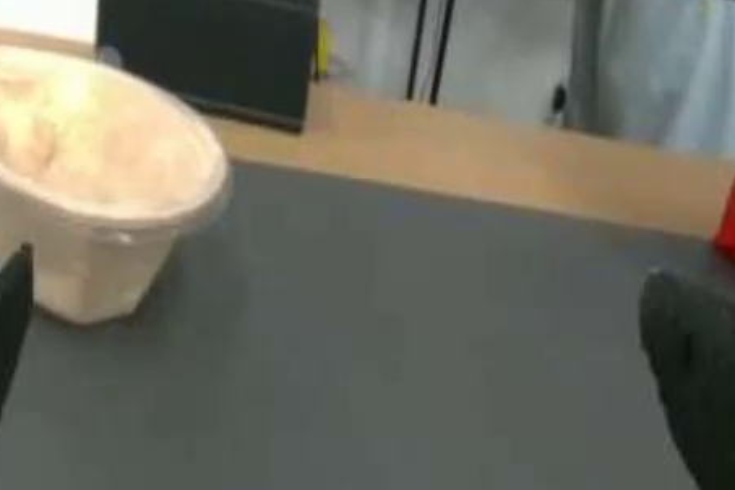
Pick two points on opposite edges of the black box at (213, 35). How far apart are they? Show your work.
Physical size ≈ 19.6 cm
Edge pixels: (98, 9), (312, 58)
Size in the image = √((312 − 98)² + (58 − 9)²) = 220 px
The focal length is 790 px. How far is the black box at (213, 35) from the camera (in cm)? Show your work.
Depth = focal length × physical size ÷ size in the image = 790 × 19.6 ÷ 220 = 70.4 cm
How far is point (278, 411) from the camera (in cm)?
38.6
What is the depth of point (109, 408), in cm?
36.3
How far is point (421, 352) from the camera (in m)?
0.455
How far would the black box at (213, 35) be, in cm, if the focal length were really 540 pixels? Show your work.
Depth = focal length × physical size ÷ size in the image = 540 × 19.6 ÷ 220 = 48.1 cm
